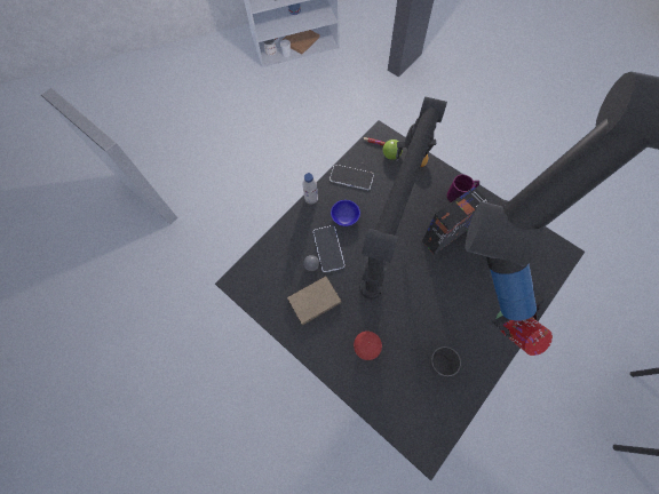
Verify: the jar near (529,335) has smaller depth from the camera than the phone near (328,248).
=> Yep.
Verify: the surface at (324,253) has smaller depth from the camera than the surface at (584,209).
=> Yep.
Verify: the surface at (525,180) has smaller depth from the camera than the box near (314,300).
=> Nope.
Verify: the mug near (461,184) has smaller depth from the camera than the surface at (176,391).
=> Yep.
